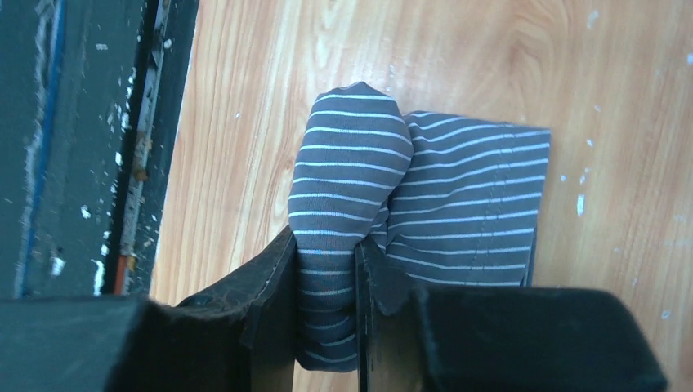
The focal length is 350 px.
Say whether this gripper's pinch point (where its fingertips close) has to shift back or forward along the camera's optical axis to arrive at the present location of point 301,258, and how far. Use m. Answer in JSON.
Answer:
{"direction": "back", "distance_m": 0.029}

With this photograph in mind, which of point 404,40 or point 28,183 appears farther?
point 28,183

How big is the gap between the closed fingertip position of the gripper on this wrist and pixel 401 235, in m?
0.033

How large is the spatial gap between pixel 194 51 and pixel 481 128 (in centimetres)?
16.3

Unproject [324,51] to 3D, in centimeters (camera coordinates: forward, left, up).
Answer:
(18.0, 0.9, 7.3)

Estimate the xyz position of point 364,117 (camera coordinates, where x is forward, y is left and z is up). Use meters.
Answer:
(0.131, -0.008, 0.029)

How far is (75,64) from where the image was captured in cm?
22.2

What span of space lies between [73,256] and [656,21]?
0.333 meters

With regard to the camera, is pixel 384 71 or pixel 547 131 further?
pixel 384 71

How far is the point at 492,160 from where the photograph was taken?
0.484 ft

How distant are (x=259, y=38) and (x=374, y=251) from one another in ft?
0.456

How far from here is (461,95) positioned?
162mm

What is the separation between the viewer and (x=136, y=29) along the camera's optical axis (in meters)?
0.212

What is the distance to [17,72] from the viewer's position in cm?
23.1

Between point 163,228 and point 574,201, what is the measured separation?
215mm

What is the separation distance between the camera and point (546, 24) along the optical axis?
0.499 feet

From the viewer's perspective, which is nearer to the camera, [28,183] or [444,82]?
[444,82]

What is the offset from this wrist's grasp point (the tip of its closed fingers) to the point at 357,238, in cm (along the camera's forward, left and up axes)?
(-2.7, -1.1, 0.2)

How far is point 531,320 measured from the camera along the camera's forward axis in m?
0.032

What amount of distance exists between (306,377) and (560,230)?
14.3 cm

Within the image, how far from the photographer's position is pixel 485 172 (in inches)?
5.83

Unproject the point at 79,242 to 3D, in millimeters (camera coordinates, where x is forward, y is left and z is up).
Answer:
(225, 171, -31)

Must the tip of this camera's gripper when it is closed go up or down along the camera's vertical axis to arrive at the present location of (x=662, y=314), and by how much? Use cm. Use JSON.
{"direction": "down", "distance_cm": 3.1}

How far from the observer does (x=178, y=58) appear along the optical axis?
226 mm

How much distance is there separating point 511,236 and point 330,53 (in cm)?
12.2
